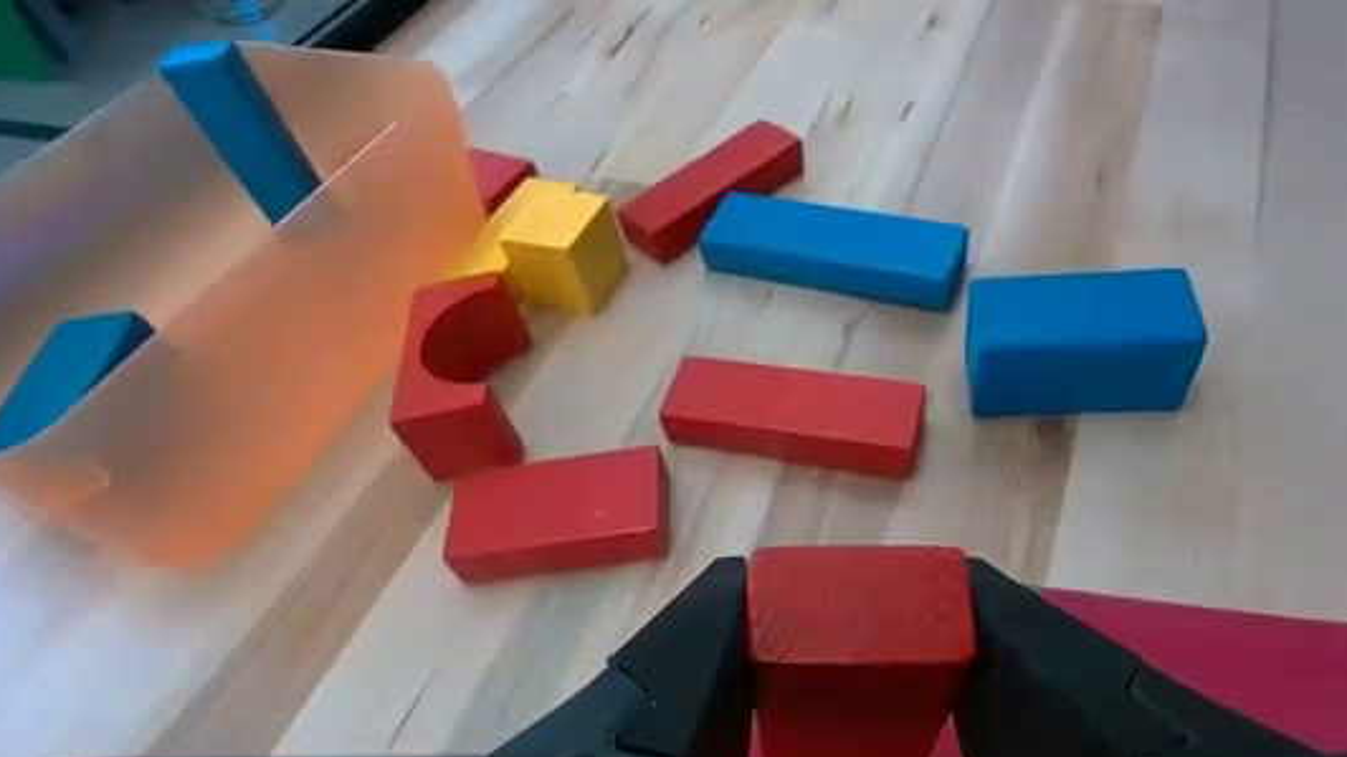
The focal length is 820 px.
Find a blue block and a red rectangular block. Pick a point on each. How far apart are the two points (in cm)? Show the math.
Blue block: at (849, 251), depth ≈ 27.7 cm
Red rectangular block: at (563, 515), depth ≈ 22.5 cm
Difference in the image plane ≈ 12.0 cm
Depth difference = 27.7 - 22.5 = 5.2 cm
Distance = √(difference in the image plane² + depth difference²) = √(12.0² + 5.2²) = 13.1 cm
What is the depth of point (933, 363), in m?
0.262
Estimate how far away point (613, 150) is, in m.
0.359
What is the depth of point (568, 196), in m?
0.291
